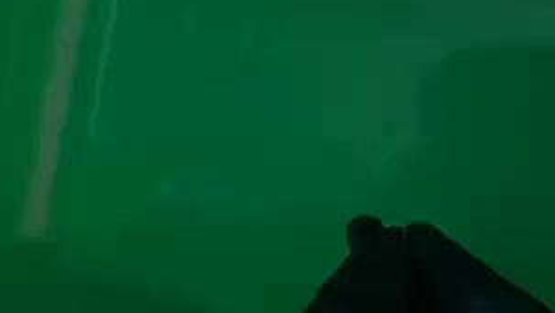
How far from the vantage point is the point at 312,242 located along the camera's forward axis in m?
0.155

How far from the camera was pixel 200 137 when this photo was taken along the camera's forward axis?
16.1 centimetres

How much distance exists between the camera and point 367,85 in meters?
0.148

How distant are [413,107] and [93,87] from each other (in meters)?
0.087

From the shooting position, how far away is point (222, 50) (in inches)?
6.20

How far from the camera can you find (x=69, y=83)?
0.170 metres

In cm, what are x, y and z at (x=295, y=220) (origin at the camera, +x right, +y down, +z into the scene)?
(0.5, 1.7, 15.6)

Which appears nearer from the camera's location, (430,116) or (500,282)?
(500,282)

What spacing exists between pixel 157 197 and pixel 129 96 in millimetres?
28

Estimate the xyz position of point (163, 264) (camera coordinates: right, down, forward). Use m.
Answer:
(-0.031, 0.030, 0.169)

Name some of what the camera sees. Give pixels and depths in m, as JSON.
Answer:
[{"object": "green basket", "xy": [225, 89], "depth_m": 0.158}]

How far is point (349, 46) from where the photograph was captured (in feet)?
0.487

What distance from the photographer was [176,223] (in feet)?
0.545

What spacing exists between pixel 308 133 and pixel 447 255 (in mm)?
72

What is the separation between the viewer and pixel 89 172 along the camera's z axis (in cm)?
17.2

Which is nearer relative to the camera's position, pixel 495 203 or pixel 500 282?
pixel 500 282

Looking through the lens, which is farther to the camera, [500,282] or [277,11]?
[277,11]

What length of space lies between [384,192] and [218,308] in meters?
0.056
